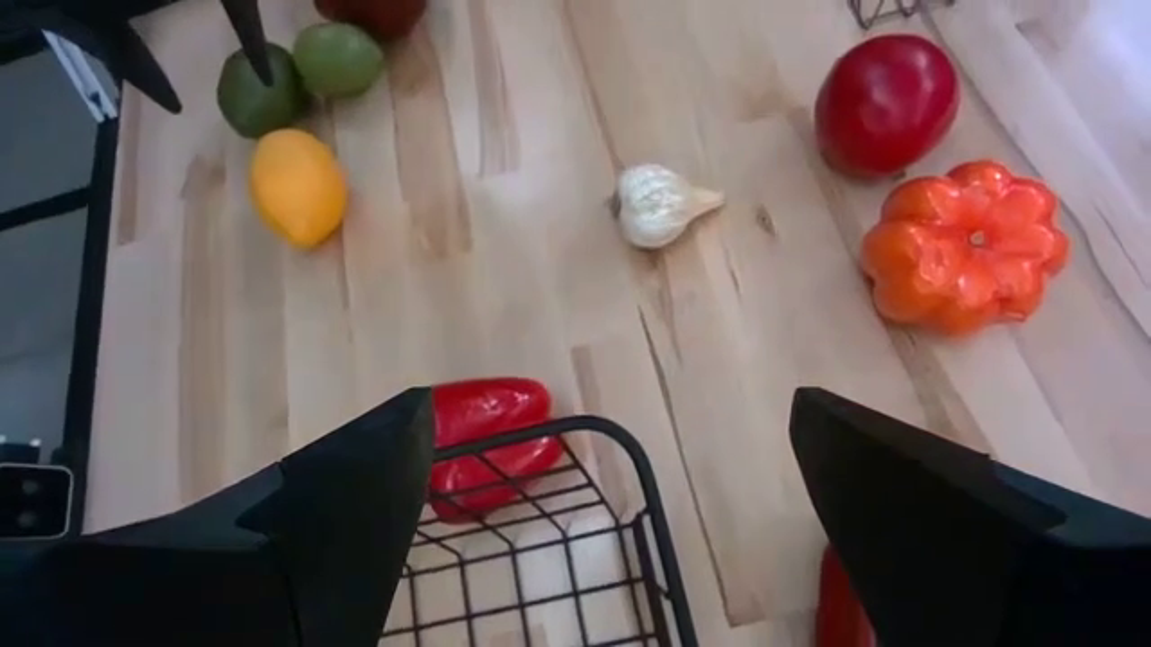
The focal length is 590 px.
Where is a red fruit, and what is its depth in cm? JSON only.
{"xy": [889, 92], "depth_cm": 28.6}
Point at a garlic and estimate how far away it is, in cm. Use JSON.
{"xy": [660, 203], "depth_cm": 31.0}
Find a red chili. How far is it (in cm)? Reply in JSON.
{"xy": [486, 407], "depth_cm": 27.5}
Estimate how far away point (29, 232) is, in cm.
45.6
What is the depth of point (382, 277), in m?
0.37
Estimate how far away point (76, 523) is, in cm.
35.0
